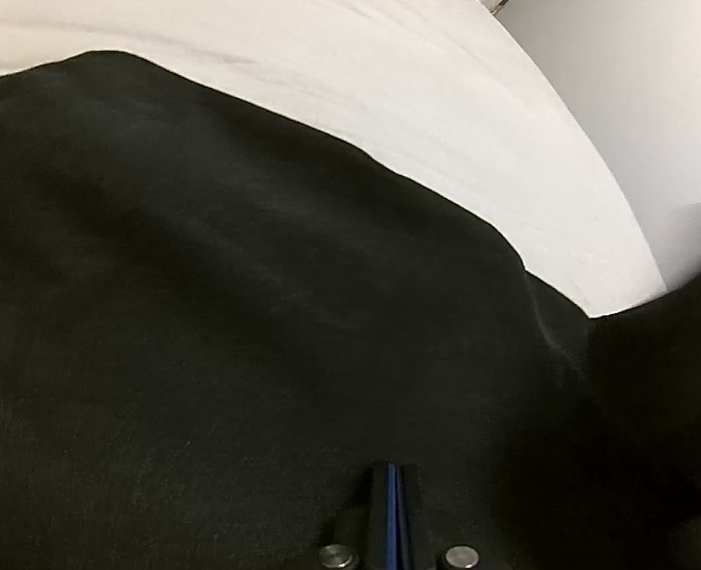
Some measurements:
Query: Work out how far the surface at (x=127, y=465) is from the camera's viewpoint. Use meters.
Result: around 0.084 m
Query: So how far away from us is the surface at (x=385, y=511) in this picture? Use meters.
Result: around 0.090 m
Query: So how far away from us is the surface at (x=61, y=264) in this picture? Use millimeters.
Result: around 101 mm
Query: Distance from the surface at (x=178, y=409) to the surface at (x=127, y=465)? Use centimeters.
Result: around 2.1 cm
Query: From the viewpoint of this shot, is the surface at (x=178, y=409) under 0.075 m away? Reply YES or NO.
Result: NO
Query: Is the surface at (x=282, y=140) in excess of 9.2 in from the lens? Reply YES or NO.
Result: NO
